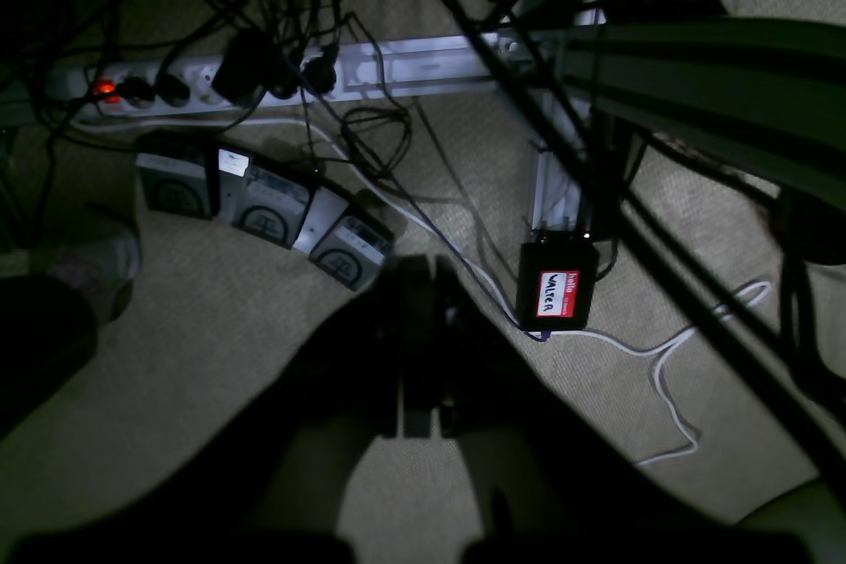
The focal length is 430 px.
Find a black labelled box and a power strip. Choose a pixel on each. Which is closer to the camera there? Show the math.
Black labelled box: at (557, 287), depth: about 59.1 cm
Power strip: at (204, 81), depth: about 46.1 cm
Depths: 46.1 < 59.1
Closer to the camera: power strip
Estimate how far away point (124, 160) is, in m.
0.595
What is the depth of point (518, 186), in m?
0.605
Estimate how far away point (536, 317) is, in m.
0.613
